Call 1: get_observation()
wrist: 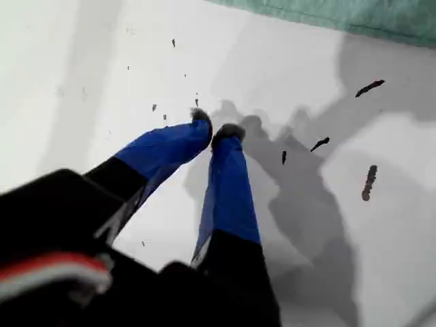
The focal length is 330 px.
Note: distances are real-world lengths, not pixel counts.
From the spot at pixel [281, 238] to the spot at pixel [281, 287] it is 3.2 cm.
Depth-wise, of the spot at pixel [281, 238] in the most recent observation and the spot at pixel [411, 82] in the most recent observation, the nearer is the spot at pixel [411, 82] in the most recent observation.
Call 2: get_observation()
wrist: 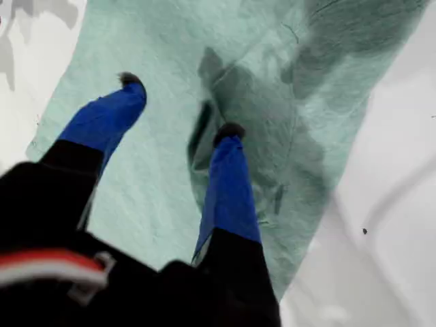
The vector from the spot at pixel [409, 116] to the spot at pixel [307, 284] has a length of 13.4 cm.
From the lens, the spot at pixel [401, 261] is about 19.6 cm away.
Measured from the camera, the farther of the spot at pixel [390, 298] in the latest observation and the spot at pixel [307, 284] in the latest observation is the spot at pixel [307, 284] in the latest observation.
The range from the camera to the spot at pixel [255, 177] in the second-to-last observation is 18.0 cm.
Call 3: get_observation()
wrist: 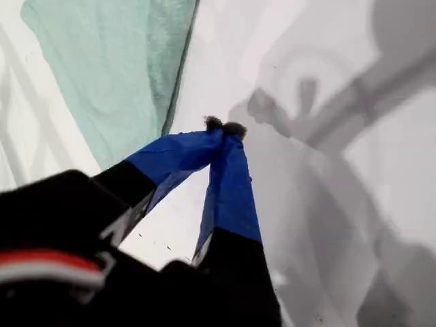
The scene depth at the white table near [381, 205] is 14.6 cm.
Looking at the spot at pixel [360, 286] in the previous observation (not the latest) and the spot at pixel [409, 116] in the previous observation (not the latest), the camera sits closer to the spot at pixel [409, 116] in the previous observation (not the latest).
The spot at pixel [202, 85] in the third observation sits 20.4 cm from the camera.
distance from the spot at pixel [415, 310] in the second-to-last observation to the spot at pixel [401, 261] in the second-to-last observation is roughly 3.2 cm
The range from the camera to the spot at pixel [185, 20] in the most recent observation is 20.1 cm.
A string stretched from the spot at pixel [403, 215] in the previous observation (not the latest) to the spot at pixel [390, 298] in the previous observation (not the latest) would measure 5.7 cm.
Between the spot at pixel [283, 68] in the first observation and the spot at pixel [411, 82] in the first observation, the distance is 5.3 cm.
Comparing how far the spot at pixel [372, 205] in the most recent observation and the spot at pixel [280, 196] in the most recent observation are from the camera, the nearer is the spot at pixel [372, 205] in the most recent observation.
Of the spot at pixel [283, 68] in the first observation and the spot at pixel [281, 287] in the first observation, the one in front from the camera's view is the spot at pixel [283, 68] in the first observation.
